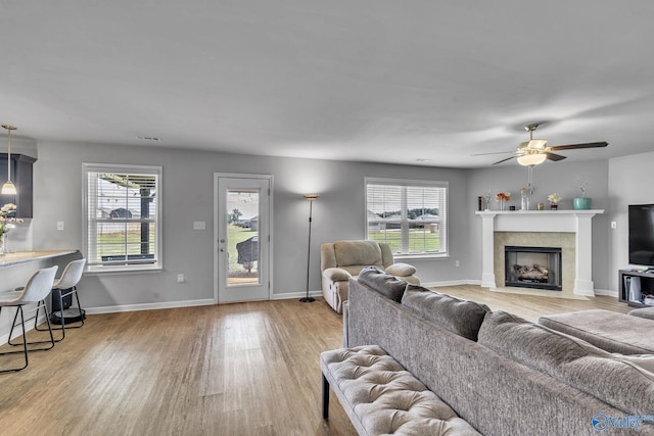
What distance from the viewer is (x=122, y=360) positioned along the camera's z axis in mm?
2900

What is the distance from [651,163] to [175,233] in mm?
7478

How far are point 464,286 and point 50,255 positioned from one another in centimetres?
654

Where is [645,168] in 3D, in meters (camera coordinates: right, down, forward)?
(5.10, -0.79, 4.93)

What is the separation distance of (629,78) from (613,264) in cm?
450

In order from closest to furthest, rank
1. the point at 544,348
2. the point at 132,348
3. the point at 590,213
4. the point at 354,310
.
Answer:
the point at 544,348 < the point at 354,310 < the point at 132,348 < the point at 590,213

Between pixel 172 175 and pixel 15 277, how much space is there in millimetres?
2107

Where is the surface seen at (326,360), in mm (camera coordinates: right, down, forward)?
(-3, 888, 1910)

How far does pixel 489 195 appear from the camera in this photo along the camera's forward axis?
6152 millimetres

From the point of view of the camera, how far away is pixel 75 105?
9.37ft

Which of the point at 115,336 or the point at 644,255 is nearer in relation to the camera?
the point at 115,336

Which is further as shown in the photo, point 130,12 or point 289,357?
point 289,357

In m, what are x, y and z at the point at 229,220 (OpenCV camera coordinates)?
(-1.55, 0.03, 4.88)

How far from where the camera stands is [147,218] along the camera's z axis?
14.9ft

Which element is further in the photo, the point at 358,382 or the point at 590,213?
the point at 590,213

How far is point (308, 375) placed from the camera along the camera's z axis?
2645 millimetres

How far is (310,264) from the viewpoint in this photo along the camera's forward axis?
17.3 feet

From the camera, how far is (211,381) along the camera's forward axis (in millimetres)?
2537

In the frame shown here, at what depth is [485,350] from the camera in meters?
1.28

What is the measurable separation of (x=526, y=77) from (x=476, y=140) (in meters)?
1.87

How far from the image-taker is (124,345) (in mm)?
3246

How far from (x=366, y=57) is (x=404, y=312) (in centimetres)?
165

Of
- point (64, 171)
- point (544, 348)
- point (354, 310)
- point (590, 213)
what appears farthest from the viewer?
point (590, 213)
